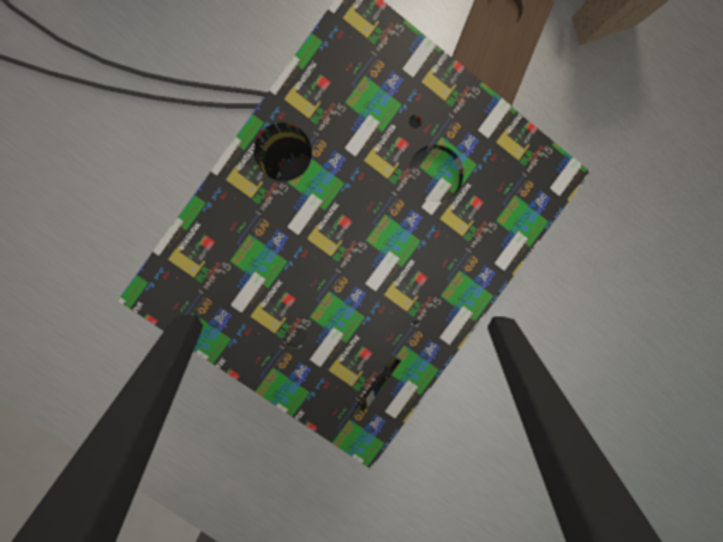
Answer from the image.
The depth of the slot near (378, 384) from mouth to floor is 1.0 centimetres.
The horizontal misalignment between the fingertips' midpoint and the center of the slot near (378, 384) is 5.0 centimetres.
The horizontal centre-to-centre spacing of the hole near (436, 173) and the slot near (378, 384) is 11.9 centimetres.
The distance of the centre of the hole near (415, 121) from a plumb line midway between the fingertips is 10.1 centimetres.
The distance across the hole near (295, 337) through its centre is 1.2 centimetres.
